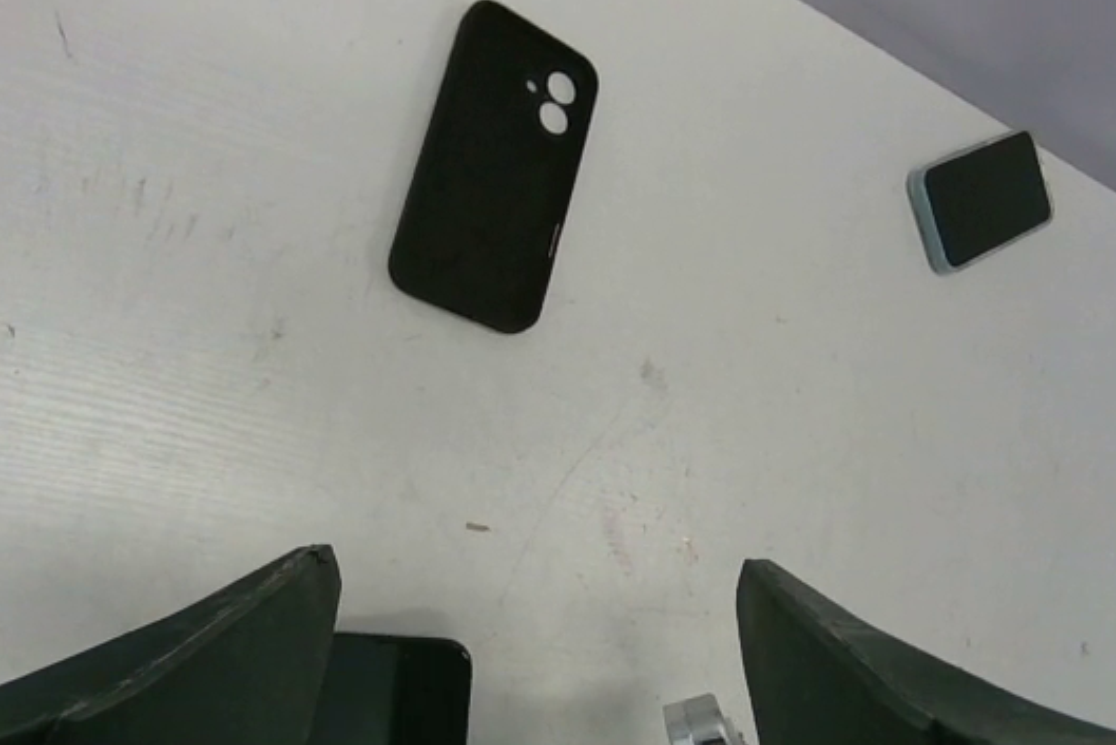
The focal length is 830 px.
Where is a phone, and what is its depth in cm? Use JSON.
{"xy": [484, 216], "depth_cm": 39.6}
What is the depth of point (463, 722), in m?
0.38
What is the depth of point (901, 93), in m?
0.56
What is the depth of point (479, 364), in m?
0.40
